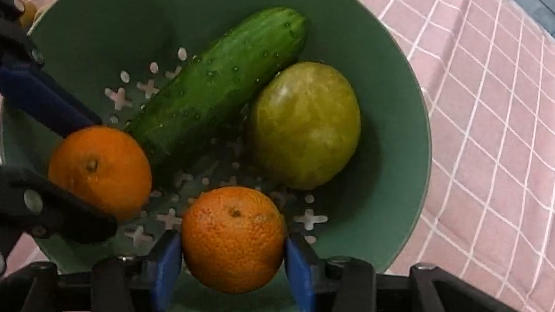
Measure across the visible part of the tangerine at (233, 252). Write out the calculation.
Actual size ≈ 4.2 cm
Edges: (233, 186), (233, 293)
Size in the image = 293 - 186 = 107 px
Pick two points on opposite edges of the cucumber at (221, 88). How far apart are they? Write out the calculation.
Actual size ≈ 3.8 cm
Edges: (191, 58), (241, 108)
Size in the image = sqrt((241 - 191)^2 + (108 - 58)^2) = 71 px
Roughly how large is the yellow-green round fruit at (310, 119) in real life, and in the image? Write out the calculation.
Actual size ≈ 6.6 cm
Edges: (266, 175), (344, 77)
Size in the image = sqrt((344 - 266)^2 + (175 - 77)^2) = 125 px
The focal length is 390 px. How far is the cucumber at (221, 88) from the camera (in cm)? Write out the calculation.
Depth = focal length * actual size / size in the image = 390 * 3.8 / 71 = 20.9 cm
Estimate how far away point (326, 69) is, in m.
0.199
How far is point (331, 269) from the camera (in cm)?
10.8
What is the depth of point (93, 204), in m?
0.141
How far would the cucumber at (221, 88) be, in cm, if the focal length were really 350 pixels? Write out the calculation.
Depth = focal length * actual size / size in the image = 350 * 3.8 / 71 = 18.7 cm
